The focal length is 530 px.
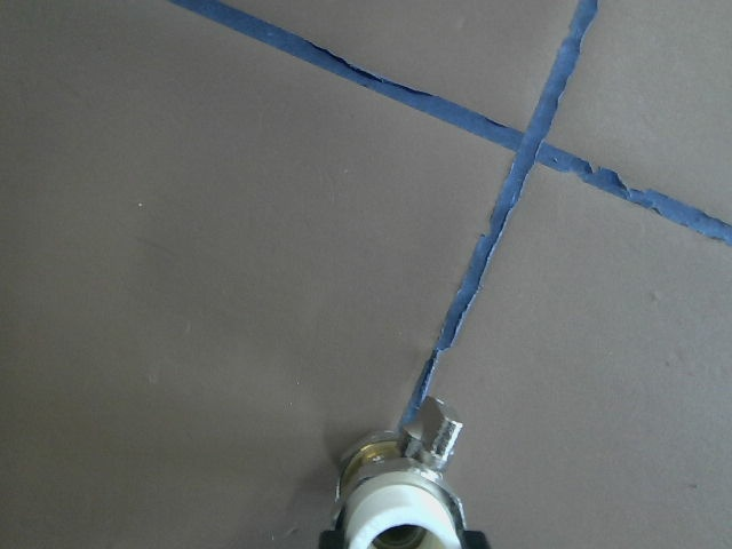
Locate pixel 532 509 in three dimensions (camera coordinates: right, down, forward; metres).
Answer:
(0.076, 0.106, 0.242)

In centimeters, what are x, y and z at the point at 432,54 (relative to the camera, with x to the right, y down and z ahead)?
(3.3, -10.8, 25.8)

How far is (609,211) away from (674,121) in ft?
0.180

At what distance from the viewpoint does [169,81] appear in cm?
25.8

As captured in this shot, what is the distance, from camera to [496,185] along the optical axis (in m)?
0.254

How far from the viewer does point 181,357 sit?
0.816ft

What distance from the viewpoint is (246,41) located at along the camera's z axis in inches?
10.21

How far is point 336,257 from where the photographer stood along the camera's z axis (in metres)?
0.252

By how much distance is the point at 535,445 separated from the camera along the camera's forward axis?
0.802ft

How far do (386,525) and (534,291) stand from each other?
12.9 centimetres

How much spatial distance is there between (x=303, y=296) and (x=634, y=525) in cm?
18.4

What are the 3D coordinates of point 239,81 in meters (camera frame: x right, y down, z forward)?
(-0.061, -0.095, 0.258)

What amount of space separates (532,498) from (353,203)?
16.0 cm

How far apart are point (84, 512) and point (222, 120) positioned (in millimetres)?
194

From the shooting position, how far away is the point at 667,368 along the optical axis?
0.247 meters

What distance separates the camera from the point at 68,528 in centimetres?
24.3

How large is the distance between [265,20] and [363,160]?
0.085 metres

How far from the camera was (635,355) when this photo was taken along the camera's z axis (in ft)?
0.811
